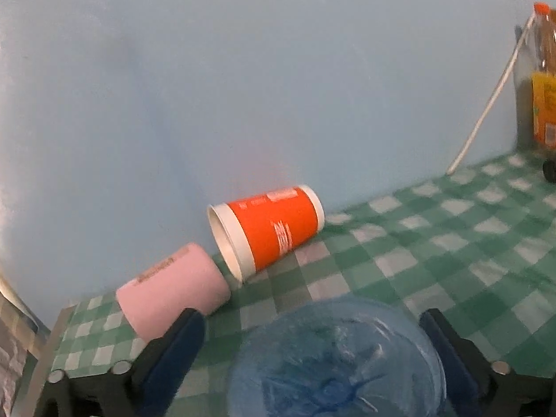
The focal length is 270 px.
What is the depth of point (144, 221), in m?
0.315
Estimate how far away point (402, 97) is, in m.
0.305
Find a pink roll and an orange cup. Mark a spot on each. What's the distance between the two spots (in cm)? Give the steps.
Pink roll: pixel (185, 280), depth ~ 22.0 cm
Orange cup: pixel (254, 230), depth ~ 25.6 cm
Offset in the image plane ~ 7.2 cm
Depth offset = 25.6 - 22.0 = 3.6 cm
Straight-line distance = sqrt(offset in the image plane**2 + depth offset**2) = sqrt(7.2**2 + 3.6**2) = 8.0 cm
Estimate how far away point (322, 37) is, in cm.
25.3
